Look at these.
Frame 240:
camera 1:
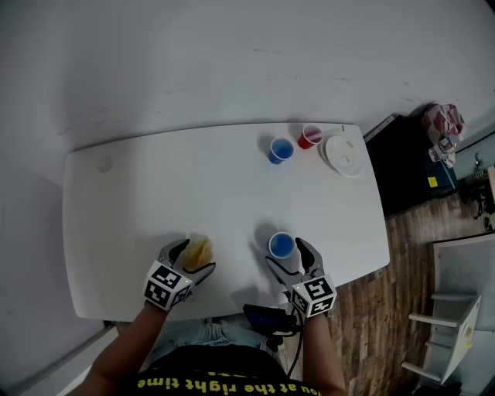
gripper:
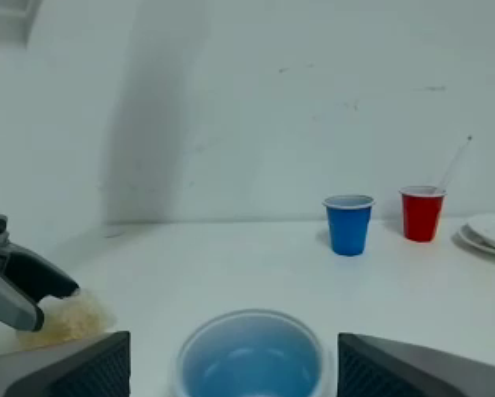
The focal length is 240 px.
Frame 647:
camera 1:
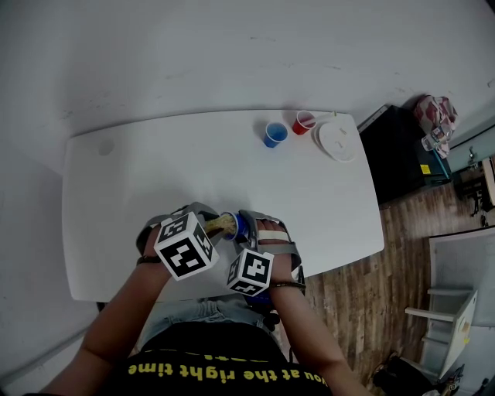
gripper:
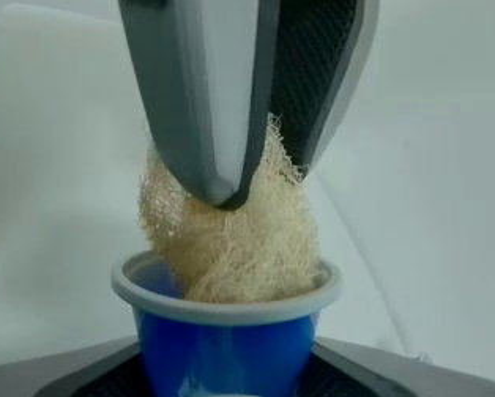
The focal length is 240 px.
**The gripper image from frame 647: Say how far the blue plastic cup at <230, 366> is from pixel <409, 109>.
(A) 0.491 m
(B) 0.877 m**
(A)

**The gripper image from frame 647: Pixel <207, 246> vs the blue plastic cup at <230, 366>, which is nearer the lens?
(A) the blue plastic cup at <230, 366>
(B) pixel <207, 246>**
(A)

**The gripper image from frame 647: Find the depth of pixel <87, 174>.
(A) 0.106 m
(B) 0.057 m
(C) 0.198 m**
(C)

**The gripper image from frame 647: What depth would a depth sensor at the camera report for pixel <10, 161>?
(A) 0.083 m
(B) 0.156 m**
(B)

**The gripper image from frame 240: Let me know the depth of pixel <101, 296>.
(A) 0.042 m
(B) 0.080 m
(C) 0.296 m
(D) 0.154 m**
(C)

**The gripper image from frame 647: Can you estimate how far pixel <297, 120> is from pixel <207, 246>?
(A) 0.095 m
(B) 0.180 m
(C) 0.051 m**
(C)

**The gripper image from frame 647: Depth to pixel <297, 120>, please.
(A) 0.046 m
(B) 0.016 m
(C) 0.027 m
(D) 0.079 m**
(D)

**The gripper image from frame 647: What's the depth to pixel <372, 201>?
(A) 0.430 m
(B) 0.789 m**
(A)

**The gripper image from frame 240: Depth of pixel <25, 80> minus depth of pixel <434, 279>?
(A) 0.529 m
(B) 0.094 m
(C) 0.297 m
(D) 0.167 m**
(A)

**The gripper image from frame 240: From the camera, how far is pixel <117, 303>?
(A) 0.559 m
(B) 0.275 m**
(B)

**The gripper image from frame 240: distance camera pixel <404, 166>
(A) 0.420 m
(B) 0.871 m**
(A)

